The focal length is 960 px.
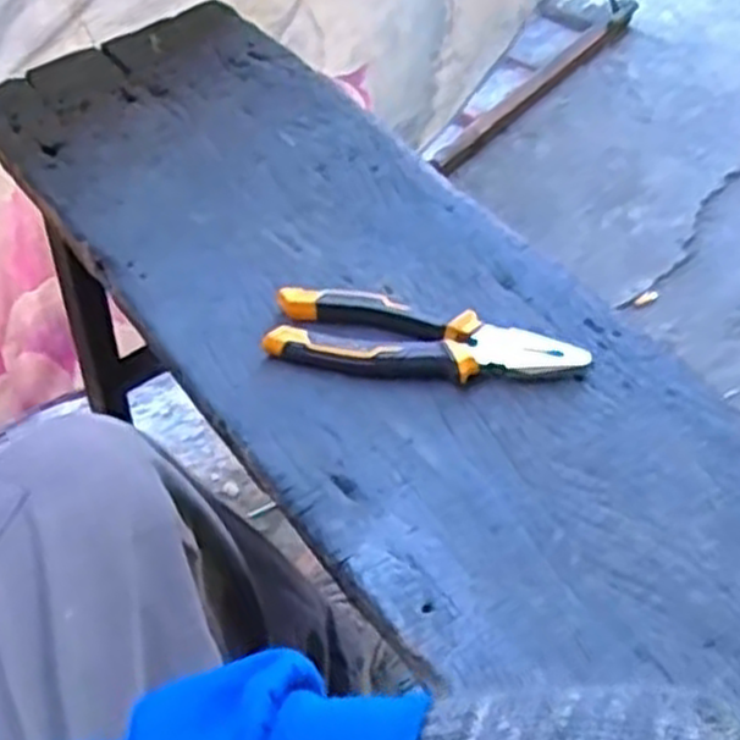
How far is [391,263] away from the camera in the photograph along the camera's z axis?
26.13 inches

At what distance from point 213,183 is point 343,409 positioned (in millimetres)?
225

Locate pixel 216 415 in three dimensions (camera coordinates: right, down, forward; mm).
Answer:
(-94, 28, 592)

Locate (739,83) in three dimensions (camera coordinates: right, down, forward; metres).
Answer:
(0.553, -0.429, 1.401)

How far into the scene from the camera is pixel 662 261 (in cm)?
118.5

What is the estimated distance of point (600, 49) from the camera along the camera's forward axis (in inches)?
57.24

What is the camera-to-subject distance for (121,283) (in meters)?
0.662

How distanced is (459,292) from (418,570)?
19.8cm

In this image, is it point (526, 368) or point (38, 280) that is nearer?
point (526, 368)

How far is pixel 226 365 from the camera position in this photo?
612 millimetres

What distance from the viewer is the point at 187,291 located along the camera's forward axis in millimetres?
648

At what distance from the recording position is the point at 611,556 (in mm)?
515

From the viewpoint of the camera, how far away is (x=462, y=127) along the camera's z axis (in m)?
1.332

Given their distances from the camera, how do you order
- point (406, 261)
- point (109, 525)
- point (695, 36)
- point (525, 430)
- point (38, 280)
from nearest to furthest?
point (109, 525)
point (525, 430)
point (406, 261)
point (38, 280)
point (695, 36)

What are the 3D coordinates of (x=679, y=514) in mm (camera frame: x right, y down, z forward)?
(173, 80, 531)

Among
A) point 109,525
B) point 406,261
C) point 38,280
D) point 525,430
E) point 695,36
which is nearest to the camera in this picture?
point 109,525

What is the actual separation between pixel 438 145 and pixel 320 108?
546 mm

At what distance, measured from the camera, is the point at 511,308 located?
62.8 cm

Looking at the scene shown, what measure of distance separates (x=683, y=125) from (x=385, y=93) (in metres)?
0.508

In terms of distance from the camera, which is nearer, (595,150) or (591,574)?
(591,574)

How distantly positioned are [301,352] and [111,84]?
0.342 m

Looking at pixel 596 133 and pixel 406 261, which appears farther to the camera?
pixel 596 133

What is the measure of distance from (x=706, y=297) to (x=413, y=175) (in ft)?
1.872
